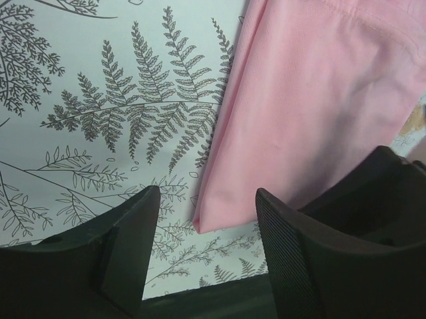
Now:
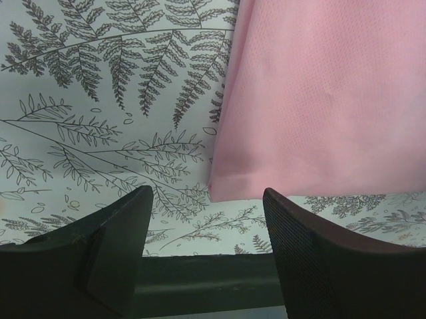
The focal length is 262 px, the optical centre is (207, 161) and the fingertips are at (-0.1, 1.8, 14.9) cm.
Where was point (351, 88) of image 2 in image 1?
[288, 141]
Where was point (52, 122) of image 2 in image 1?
[70, 171]
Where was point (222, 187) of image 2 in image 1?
[208, 216]
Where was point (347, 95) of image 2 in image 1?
[286, 146]
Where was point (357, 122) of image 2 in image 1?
[292, 164]
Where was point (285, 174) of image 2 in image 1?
[248, 205]
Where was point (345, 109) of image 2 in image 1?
[285, 155]
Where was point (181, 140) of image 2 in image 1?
[172, 183]
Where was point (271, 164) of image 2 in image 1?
[241, 197]
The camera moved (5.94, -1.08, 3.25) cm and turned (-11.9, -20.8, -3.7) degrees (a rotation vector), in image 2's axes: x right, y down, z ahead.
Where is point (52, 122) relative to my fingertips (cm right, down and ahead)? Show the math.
Match in image 1: (70, 171)
Lens distortion: small
With the camera's turn undone = (70, 171) rotated by (11.9, 20.8, 3.7) degrees = (176, 112)
Shift in x = 176 - 52 = 124 px
Pixels from centre = 176 - 207 = -31 px
Depth = (focal length * move right - pixels from centre * move ahead) / shift = (262 * 5.94 - (-31) * 3.25) / 124 = (1556.28 - (-100.75)) / 124 = 1657.03 / 124 = 13.4 cm
Right of the camera = (x - centre x) * depth / focal length = (52 - 207) * 13.4 / 262 = -7.9 cm
Down from the camera = (y - centre y) * depth / focal length = (122 - 161) * 13.4 / 262 = -2.0 cm
From the fingertips = (right, down, depth) - fingertips = (-7.9, -2.0, 13.4) - (-0.1, 1.8, 14.9) = (-7.8, -3.8, -1.5) cm
If I closed now, would that point be between the fingertips? no
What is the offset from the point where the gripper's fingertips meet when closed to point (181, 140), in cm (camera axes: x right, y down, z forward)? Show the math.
Match in image 1: (172, 183)
Lens distortion: small
With the camera's turn undone = (172, 183) rotated by (11.9, 20.8, 3.7) degrees = (269, 128)
Shift in x = 269 - 181 = 88 px
Pixels from centre = 269 - 207 = 62 px
Depth = (focal length * move right - pixels from centre * move ahead) / shift = (262 * 5.94 - 62 * 3.25) / 88 = (1556.28 - 201.5) / 88 = 1354.78 / 88 = 15.4 cm
Right of the camera = (x - centre x) * depth / focal length = (181 - 207) * 15.4 / 262 = -1.5 cm
Down from the camera = (y - centre y) * depth / focal length = (140 - 161) * 15.4 / 262 = -1.2 cm
From the fingertips = (right, down, depth) - fingertips = (-1.5, -1.2, 15.4) - (-0.1, 1.8, 14.9) = (-1.4, -3.0, 0.5) cm
If I closed now, would that point be between the fingertips? no
